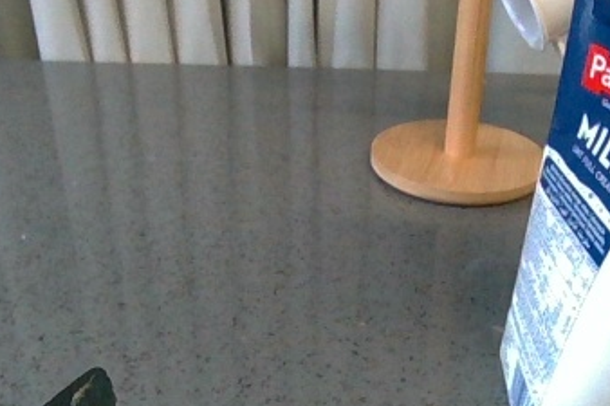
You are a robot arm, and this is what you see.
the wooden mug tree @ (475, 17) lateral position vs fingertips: 77 mm to the right.
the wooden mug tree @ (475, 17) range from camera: 454 mm.
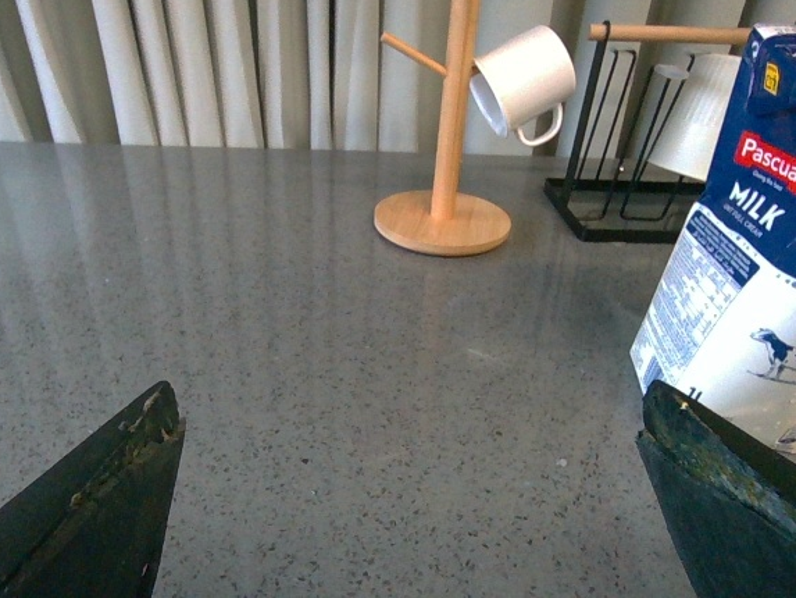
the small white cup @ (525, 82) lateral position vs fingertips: 128 mm to the right.
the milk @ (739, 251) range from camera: 258 mm.
